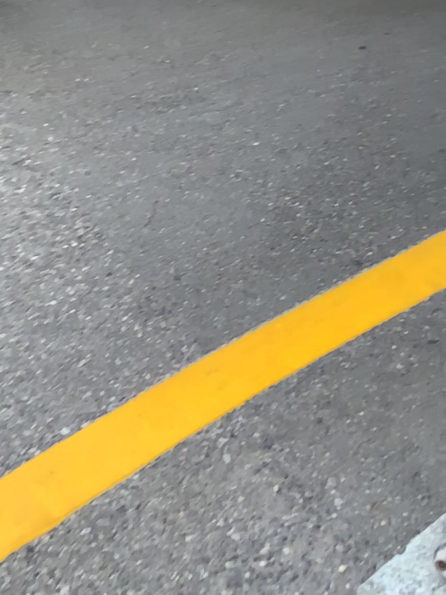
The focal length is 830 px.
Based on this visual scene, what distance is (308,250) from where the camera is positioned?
2.11 m

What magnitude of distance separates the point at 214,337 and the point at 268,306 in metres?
0.16

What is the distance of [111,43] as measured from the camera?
315cm

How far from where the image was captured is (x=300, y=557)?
4.79ft

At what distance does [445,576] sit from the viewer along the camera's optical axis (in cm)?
131

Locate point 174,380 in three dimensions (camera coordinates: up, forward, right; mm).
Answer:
(-174, 1776, -102)

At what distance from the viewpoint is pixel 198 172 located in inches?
94.7

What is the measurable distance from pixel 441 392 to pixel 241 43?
74.0 inches

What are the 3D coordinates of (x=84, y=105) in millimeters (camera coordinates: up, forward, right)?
(641, 2737, -465)

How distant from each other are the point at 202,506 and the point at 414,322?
680 millimetres

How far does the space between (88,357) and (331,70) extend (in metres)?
1.62

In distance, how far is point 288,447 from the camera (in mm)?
1639

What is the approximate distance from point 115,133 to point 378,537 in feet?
5.14

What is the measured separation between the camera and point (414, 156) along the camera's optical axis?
2471mm

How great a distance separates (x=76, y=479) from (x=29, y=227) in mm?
835

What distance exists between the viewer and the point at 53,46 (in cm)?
312

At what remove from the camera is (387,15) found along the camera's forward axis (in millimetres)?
3385

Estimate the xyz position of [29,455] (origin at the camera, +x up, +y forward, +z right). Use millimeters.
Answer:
(-301, 1636, -372)
